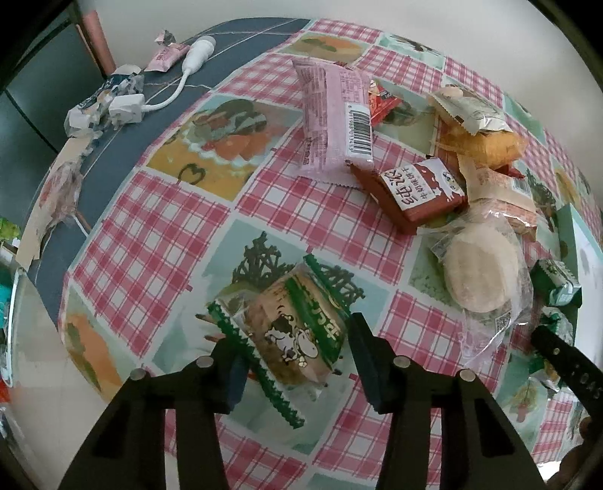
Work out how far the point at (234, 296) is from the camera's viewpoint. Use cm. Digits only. 13.9
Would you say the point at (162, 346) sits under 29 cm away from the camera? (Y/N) Y
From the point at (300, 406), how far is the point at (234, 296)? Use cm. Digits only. 7.8
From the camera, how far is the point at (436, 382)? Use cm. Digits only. 6.5
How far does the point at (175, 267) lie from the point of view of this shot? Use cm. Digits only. 14.4
